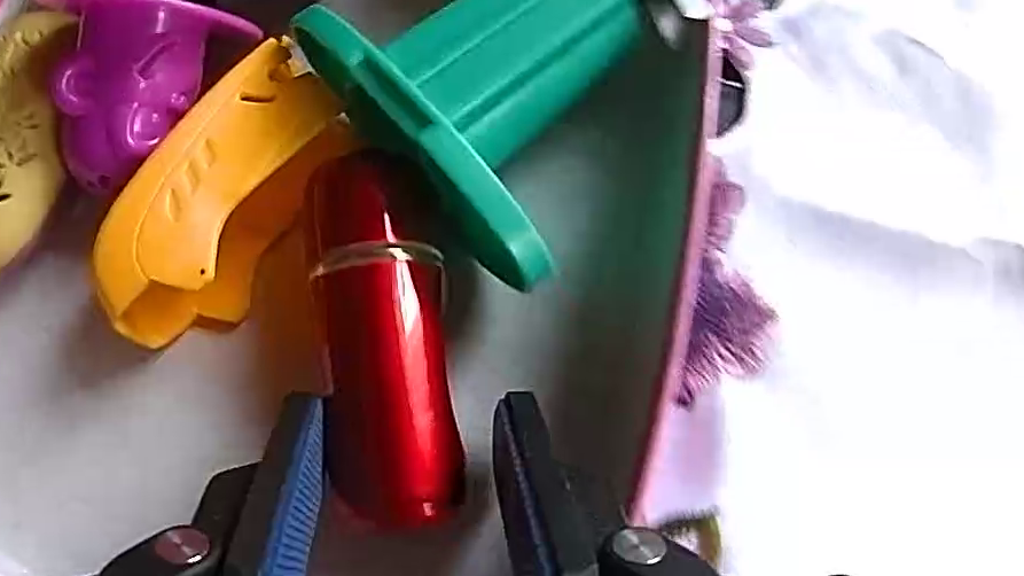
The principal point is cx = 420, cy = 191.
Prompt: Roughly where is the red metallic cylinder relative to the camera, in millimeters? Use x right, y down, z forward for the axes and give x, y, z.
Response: (-2, 38, 117)

